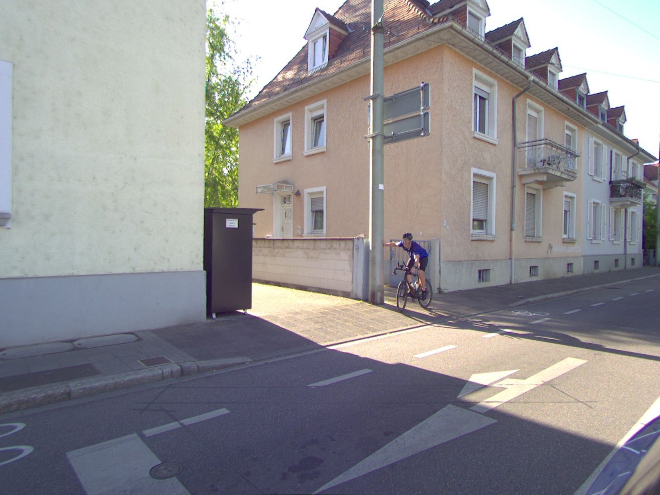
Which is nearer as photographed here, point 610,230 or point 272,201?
point 272,201

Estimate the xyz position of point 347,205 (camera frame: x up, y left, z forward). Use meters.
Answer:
(1.50, -0.63, 15.12)

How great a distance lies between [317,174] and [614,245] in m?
19.2

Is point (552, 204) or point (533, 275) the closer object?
point (533, 275)

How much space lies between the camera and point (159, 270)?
653 centimetres

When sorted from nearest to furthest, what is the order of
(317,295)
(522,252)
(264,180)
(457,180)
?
(317,295) < (457,180) < (522,252) < (264,180)

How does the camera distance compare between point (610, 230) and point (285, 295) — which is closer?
point (285, 295)

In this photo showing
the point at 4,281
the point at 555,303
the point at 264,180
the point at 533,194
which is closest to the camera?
the point at 4,281

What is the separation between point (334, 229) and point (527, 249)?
299 inches

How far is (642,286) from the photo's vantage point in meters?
16.0

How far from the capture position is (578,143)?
66.5ft

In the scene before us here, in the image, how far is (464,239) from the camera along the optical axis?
1319cm

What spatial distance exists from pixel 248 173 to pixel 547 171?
508 inches

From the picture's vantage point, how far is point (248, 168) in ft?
65.8

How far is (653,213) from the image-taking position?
111ft

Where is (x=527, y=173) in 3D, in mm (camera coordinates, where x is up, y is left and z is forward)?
(2725, -7497, 16045)

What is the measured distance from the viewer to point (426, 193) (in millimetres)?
12722

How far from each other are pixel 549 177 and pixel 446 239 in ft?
25.6

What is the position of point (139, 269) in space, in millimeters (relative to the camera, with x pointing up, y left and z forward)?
(-345, 3036, 6364)

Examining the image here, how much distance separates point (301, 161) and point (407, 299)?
940 cm

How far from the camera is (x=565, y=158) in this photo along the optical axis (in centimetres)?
1625

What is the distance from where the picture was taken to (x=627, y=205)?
2627cm

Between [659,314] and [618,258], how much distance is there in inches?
718
